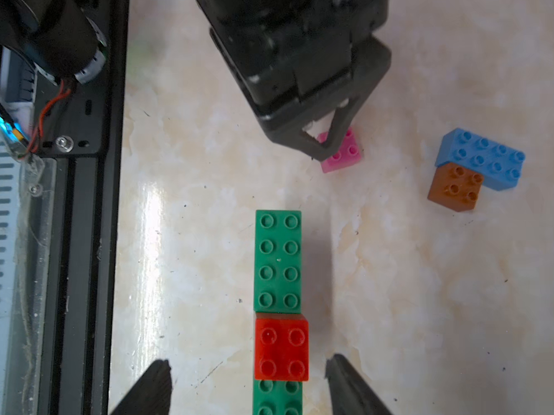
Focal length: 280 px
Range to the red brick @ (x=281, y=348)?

16.2cm

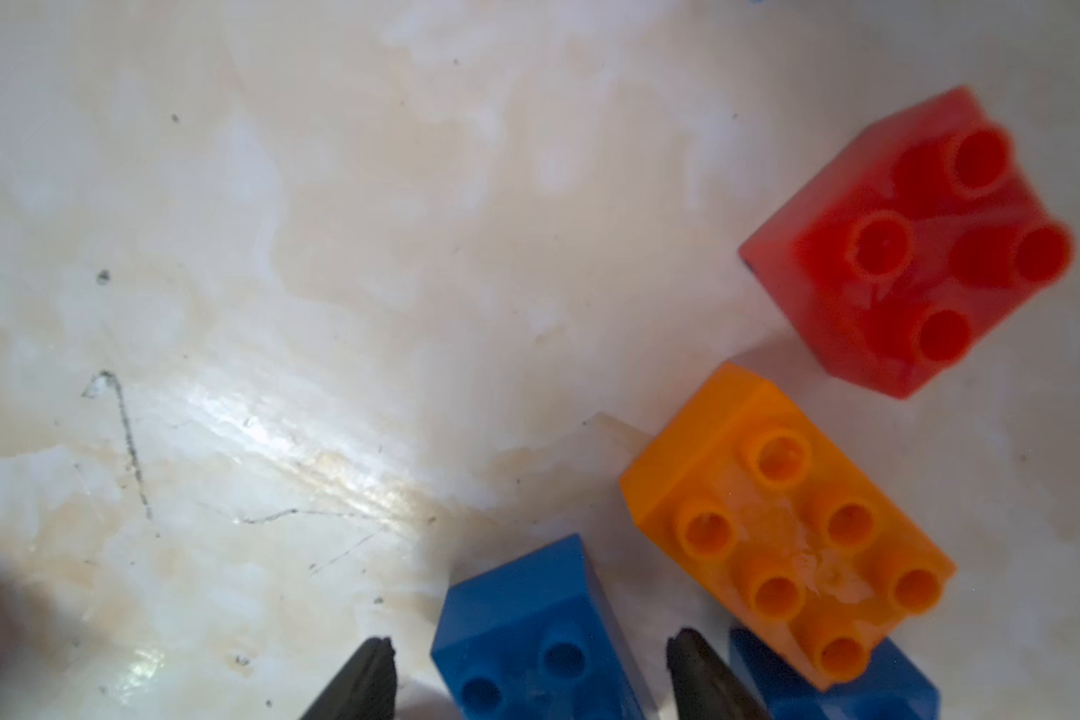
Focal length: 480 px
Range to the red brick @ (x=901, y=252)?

7.0cm

